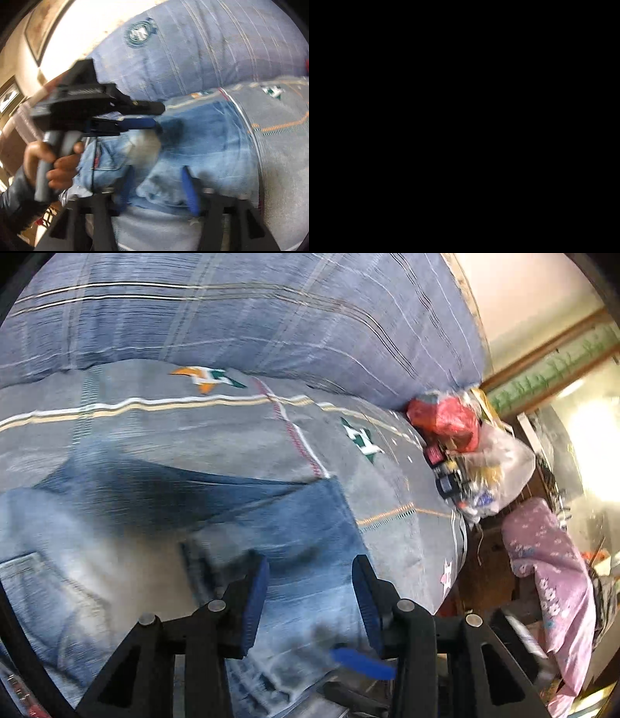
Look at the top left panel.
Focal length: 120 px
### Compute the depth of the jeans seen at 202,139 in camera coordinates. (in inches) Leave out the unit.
7.7

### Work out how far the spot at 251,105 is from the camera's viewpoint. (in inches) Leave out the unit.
7.3

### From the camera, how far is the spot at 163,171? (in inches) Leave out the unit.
7.5

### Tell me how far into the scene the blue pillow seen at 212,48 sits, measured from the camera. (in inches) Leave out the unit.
10.6

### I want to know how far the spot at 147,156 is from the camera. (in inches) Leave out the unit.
9.3

